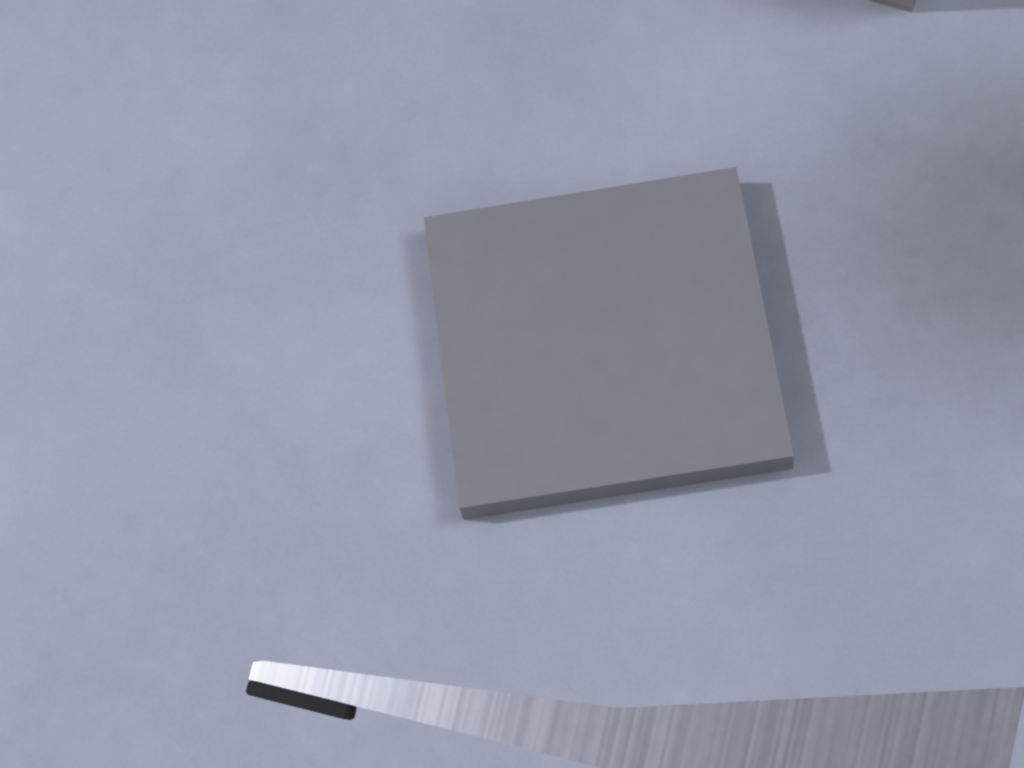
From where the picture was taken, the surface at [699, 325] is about 476 millimetres away.
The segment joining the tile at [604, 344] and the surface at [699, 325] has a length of 22 millimetres.
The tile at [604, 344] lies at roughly 477 millimetres from the camera.
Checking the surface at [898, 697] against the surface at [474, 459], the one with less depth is the surface at [898, 697].
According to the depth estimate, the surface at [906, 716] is 291 millimetres from the camera.
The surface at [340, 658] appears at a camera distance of 460 millimetres.
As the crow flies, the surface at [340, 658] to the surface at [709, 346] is 108 millimetres.
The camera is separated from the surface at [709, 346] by 474 millimetres.
